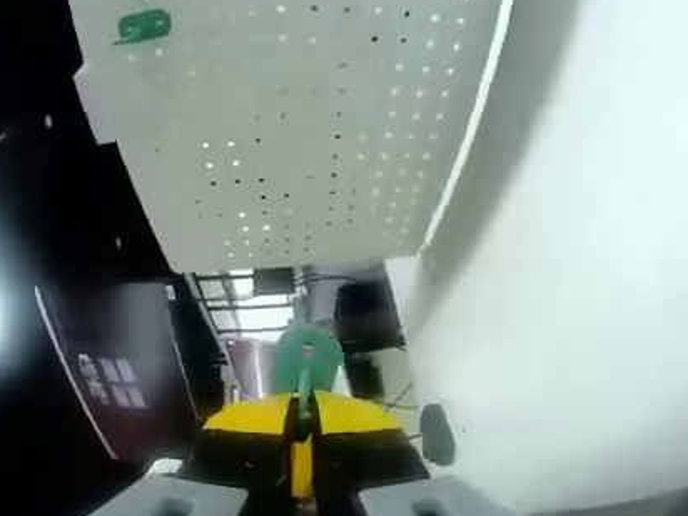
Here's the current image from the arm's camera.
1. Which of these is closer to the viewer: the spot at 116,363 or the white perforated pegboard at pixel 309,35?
the white perforated pegboard at pixel 309,35
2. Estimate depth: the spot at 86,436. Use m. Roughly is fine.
2.19 metres
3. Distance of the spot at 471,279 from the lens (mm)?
402 millimetres
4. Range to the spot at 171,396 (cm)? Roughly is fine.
70 centimetres
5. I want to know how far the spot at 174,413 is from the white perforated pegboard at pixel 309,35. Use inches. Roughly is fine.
33 inches
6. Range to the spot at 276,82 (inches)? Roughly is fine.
11 inches
